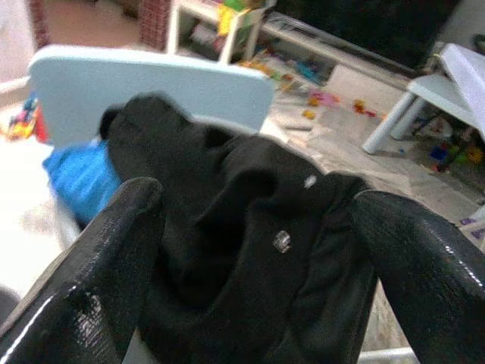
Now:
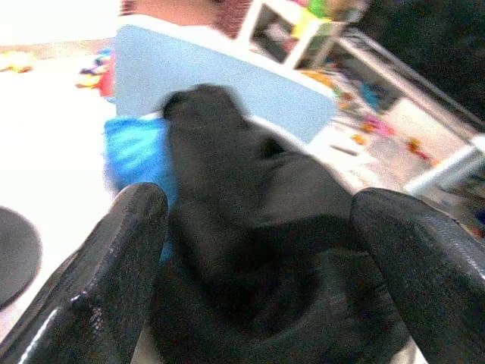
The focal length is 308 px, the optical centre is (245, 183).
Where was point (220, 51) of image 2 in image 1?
[145, 62]
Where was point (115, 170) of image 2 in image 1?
[69, 203]
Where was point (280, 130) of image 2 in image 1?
[223, 121]
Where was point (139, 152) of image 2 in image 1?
[89, 177]
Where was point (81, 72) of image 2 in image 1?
[10, 122]
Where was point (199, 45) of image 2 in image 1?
[123, 61]
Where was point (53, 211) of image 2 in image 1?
[23, 271]
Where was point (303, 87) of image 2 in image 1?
[236, 76]
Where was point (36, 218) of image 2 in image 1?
[7, 284]
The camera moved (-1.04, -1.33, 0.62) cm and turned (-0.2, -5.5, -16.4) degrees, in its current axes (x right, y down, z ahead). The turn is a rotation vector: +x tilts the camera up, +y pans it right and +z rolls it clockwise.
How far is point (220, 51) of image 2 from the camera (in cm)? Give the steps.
In image 1: (145, 62)
Lens distortion: small
Without the rotation = (145, 62) rotated by (0.2, 5.5, 16.4) degrees = (213, 45)
Shift in x = 213 - 220 = -7 px, too small to triangulate
Depth ≈ 44.0 cm
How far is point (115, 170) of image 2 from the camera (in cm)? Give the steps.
In image 1: (69, 203)
Lens distortion: small
Without the rotation = (69, 203) rotated by (0.2, 5.5, 16.4) degrees = (108, 157)
Shift in y = 157 - 170 = -13 px
Pixels from centre = 157 - 183 = -26 px
Depth = (focal length * move down - pixels from centre * move ahead) / shift = (308 * (-1.33) - (-26) * 0.62) / (-13) = (-409.64 - (-16.12)) / (-13) = -393.52 / (-13) = 30.3 cm
